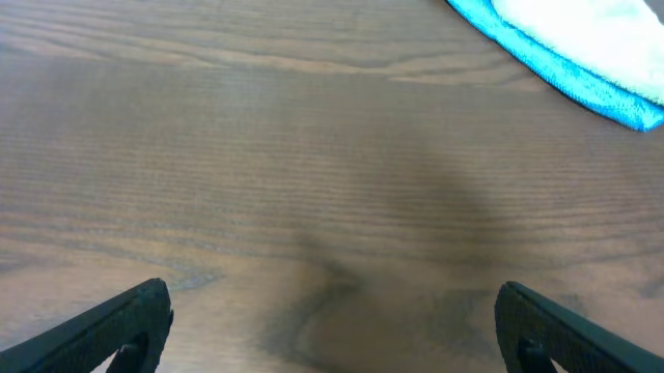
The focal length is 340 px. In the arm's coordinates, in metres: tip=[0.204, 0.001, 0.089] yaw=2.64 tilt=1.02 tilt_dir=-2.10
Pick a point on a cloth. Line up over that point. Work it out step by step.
Cloth: pixel (614, 103)
Where the gripper would land: (321, 354)
Gap right in the image: about 0.245 m
Gap up in the image: about 0.192 m
Image right, in the arm's axes = (cos(yaw), sin(yaw)) = (cos(2.64), sin(2.64)) = (-0.877, 0.481)
Image up, in the arm's axes = (-sin(yaw), cos(yaw)) = (-0.481, -0.877)
Move = gap right * image right + gap up * image up = 0.245 * (-0.877, 0.481) + 0.192 * (-0.481, -0.877) = (-0.307, -0.051) m
Target = tip + move = (0.204, 0.001) + (-0.307, -0.051) = (-0.103, -0.050) m
Distance to move = sqrt((-0.307)^2 + (-0.051)^2) = 0.311 m
Lined up before the move (within 0.02 m)? 0.311 >= 0.02, so no
